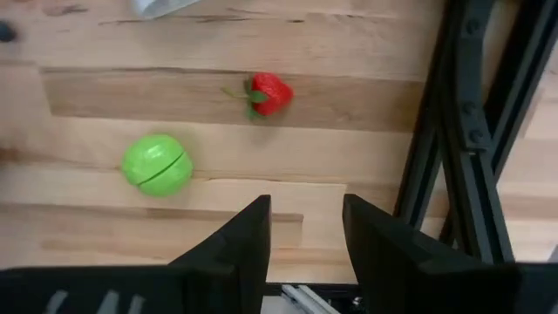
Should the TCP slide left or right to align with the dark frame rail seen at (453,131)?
right

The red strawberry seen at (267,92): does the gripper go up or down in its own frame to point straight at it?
up

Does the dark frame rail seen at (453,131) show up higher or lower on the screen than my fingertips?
higher

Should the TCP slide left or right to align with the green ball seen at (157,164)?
left

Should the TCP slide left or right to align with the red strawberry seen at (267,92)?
left

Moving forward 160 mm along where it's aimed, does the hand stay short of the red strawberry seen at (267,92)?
nope

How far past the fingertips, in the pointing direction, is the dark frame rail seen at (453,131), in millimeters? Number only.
87

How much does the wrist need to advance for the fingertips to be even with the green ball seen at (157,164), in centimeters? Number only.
10.1

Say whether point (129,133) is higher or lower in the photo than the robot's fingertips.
higher

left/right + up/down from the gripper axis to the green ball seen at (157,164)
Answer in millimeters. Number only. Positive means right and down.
(-106, 24)

